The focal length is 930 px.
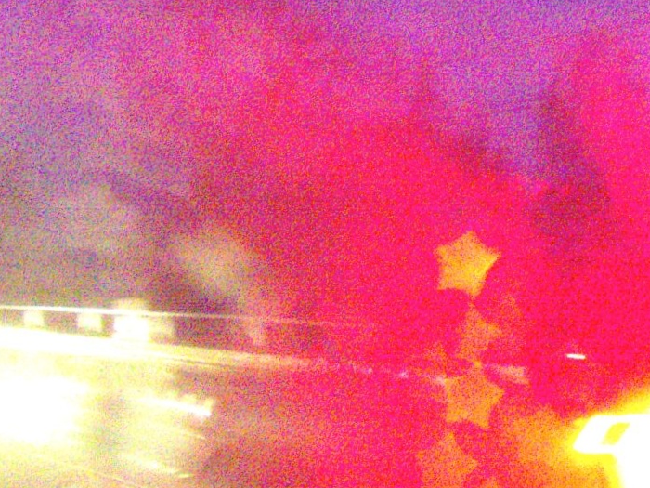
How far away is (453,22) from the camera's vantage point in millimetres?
2286

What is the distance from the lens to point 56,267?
76190 millimetres

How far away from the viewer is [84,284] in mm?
76864

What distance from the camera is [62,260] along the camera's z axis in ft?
251

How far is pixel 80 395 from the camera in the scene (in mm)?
13650

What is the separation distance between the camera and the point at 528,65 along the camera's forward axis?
86.6 inches

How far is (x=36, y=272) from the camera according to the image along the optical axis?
75.8 metres

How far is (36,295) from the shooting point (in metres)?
75.5
